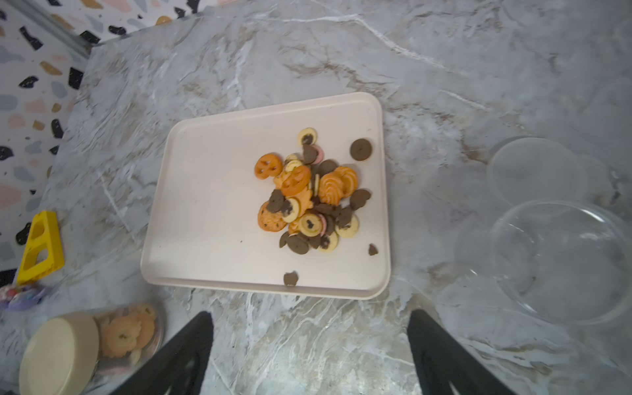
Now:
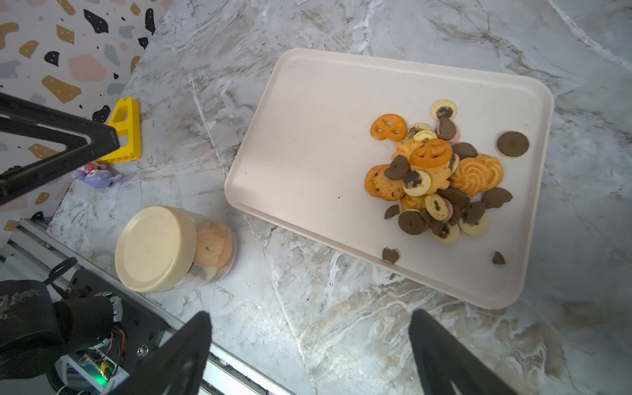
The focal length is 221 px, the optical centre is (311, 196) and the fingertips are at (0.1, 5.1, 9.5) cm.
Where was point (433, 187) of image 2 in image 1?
[302, 209]
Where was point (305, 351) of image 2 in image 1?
out of view
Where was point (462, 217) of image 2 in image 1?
[337, 224]
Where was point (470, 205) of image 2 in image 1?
[339, 212]
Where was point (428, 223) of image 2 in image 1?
[307, 242]
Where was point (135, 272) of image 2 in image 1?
[40, 391]
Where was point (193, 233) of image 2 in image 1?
[94, 331]
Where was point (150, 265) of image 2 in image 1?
[53, 379]
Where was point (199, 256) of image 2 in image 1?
[110, 348]
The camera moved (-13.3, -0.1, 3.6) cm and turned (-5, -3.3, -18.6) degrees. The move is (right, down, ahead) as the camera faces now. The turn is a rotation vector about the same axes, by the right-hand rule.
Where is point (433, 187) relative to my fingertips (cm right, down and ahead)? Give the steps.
Match in image 1: (302, 209)
Lens distortion: small
With the camera's turn undone = (302, 209) rotated by (5, 3.3, 18.6) degrees = (314, 189)
Parallax in x = 314 - 433 = -119 px
Pixels from centre = 314 - 311 = 3 px
Depth = (focal length * move right - pixels from centre * move ahead) / parallax = (221 * (-13.3) - 3 * 3.6) / (-119) = (-2939.3 - 10.8) / (-119) = -2950.1 / (-119) = 24.8 cm
Right of the camera = (x - centre x) * depth / focal length = (433 - 311) * 24.8 / 221 = 13.7 cm
Down from the camera = (y - centre y) * depth / focal length = (187 - 196) * 24.8 / 221 = -1.0 cm
Offset = (right, down, depth) - fingertips = (13.7, -1.0, 24.8) - (0.1, 5.1, 9.5) = (13.6, -6.1, 15.3) cm
Would closing now pinch that exact spot? no
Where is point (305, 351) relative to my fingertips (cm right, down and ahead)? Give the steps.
Match in image 1: out of view, so can't triangulate
Depth ≈ 26.7 cm
Right of the camera ≈ -0.7 cm
Down from the camera ≈ 17.5 cm
Offset = (right, down, depth) - fingertips = (-0.7, 17.5, 26.7) - (0.1, 5.1, 9.5) = (-0.8, 12.4, 17.2) cm
Would closing now pinch that exact spot? no
